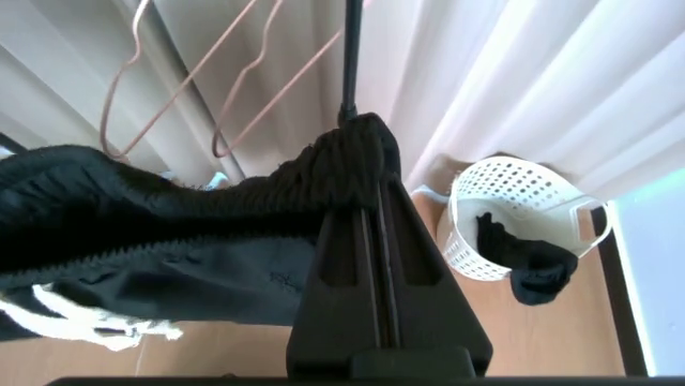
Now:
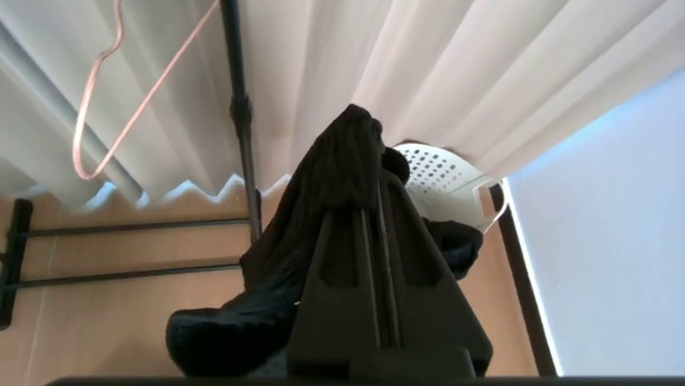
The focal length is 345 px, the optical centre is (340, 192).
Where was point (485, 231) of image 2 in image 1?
[581, 255]
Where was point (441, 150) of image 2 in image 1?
[537, 166]
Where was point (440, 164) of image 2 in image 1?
[534, 180]
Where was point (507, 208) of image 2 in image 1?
[611, 234]
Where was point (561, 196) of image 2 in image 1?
[683, 228]
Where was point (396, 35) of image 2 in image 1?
[498, 51]
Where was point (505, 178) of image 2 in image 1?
[612, 201]
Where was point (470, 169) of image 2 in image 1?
[569, 188]
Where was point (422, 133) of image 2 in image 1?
[516, 147]
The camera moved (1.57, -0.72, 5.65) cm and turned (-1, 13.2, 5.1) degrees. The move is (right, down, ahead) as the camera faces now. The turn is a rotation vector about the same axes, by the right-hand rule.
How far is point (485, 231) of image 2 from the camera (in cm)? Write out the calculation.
In image 1: (581, 255)
Lens distortion: small
Corrected for the turn = (581, 255) rotated by (1, -13.2, -5.1) degrees = (481, 226)
Disparity in y = 226 - 231 = -5 px, too small to triangulate
Depth by eye ≈ 108.6 cm
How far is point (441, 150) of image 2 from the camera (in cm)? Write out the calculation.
In image 1: (537, 166)
Lens distortion: small
Corrected for the turn = (537, 166) rotated by (1, -13.2, -5.1) degrees = (440, 150)
Disparity in x = 440 - 441 = -1 px, too small to triangulate
Depth by eye ≈ 115.6 cm
